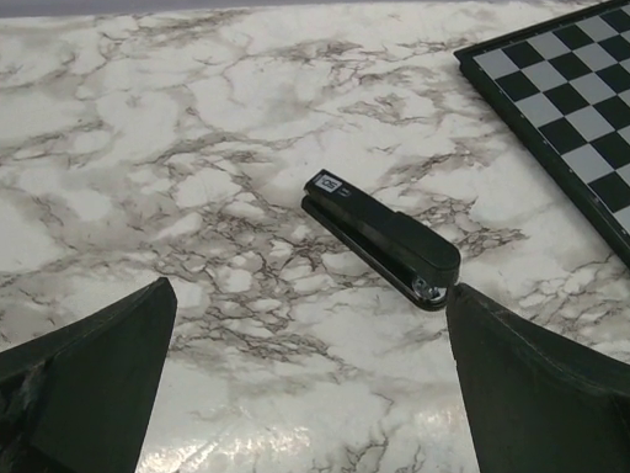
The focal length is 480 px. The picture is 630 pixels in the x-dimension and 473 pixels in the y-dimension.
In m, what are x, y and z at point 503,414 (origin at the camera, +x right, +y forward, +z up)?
(0.041, 0.102, -0.038)

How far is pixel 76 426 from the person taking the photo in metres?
0.094

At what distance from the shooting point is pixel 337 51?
0.531 metres

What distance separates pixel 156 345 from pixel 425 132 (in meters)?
0.398

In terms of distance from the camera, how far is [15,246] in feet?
1.345

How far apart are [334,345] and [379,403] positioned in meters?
0.054

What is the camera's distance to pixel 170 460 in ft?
1.097

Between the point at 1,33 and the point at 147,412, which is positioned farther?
the point at 1,33

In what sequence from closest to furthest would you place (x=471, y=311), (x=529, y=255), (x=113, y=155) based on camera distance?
(x=471, y=311) → (x=529, y=255) → (x=113, y=155)

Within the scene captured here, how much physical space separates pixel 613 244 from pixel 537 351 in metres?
0.389

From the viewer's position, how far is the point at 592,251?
417mm

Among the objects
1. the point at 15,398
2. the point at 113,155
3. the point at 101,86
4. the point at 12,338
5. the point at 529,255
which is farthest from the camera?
the point at 101,86

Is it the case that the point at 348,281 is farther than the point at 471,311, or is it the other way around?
the point at 348,281

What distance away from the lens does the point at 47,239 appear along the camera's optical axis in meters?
0.414

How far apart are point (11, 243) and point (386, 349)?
32.5 cm

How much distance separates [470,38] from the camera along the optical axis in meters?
0.546

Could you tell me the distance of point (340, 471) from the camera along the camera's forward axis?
0.332 m

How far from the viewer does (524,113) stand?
465mm

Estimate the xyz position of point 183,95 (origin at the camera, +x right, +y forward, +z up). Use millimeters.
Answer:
(-134, 496, 144)

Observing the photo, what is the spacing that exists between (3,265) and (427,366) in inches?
13.92

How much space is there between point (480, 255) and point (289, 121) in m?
0.224

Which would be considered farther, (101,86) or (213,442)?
(101,86)

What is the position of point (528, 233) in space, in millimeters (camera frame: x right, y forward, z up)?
(191, 425, 3)
